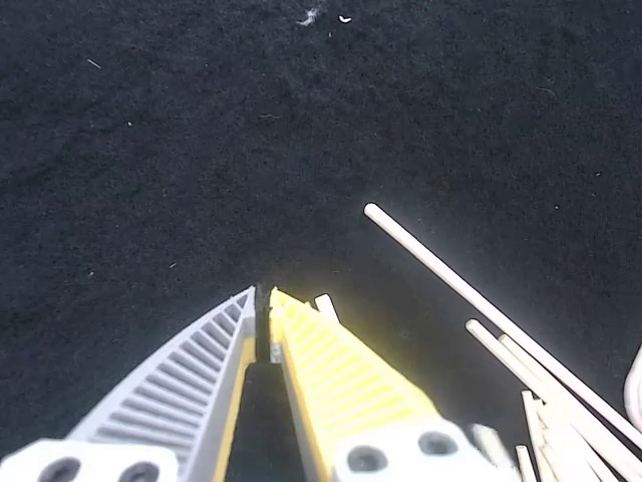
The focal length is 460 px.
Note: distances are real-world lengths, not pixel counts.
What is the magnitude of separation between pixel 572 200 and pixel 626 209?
0.036 m

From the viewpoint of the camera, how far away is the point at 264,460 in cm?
16.1

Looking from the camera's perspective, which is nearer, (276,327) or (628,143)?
(276,327)

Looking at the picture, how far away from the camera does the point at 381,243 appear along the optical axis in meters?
0.196

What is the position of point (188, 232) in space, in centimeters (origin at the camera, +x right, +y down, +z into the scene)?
(-4.6, -0.1, 17.4)

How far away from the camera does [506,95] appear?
0.771 feet

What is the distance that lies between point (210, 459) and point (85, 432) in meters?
0.023

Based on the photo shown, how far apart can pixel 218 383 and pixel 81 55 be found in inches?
5.69

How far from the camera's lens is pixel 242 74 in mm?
195

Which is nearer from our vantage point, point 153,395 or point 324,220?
point 153,395

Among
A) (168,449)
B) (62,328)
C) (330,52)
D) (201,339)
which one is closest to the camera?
(168,449)

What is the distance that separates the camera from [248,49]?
198 millimetres

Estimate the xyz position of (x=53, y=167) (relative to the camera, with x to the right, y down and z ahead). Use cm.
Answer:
(-9.2, -2.4, 16.5)

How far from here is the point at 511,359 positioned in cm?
20.1

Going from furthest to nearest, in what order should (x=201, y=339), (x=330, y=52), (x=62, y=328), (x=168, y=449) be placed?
(x=330, y=52) → (x=62, y=328) → (x=201, y=339) → (x=168, y=449)

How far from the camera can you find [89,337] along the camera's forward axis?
157 millimetres

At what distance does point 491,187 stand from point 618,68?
0.128 metres

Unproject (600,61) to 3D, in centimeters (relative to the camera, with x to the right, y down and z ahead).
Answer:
(16.7, -10.0, 26.3)

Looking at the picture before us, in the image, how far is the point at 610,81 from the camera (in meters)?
0.261

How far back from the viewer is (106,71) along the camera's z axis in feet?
0.586

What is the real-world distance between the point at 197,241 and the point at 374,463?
0.117 m

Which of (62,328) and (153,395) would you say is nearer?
(153,395)

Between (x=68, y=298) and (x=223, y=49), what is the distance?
0.117 m
